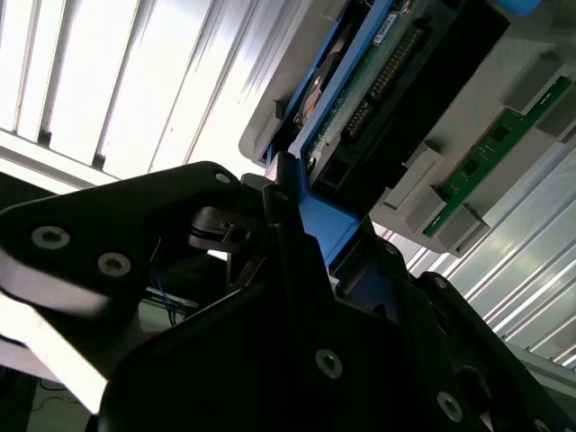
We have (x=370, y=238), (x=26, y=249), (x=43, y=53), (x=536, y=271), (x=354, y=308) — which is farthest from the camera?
(x=536, y=271)

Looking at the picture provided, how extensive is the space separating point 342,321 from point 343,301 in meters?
0.013

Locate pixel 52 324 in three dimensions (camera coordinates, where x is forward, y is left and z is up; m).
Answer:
(0.064, 0.042, -0.020)

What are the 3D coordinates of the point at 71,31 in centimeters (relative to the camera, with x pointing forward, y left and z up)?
(22.5, 13.8, 11.7)

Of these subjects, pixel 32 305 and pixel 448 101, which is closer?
pixel 32 305

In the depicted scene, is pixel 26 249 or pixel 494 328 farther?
pixel 494 328

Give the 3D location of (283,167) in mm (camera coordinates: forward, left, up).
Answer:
(133, 2, 17)

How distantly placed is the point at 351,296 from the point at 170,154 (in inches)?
7.88

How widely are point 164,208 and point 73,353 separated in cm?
3.7

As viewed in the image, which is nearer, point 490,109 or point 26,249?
point 26,249

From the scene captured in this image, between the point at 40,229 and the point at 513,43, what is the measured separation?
0.278 meters

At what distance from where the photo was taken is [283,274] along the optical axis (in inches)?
3.19

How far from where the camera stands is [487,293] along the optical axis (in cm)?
35.0

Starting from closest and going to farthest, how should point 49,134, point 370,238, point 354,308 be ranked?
point 354,308, point 370,238, point 49,134

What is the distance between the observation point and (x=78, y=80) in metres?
0.241

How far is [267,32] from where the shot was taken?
228 mm

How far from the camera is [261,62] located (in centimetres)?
23.7

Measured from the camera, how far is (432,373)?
72 mm

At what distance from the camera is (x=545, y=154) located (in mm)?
275

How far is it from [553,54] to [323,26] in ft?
0.503

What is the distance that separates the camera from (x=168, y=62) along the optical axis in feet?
0.775

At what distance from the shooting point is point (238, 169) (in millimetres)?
277

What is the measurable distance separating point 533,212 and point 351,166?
27.0cm
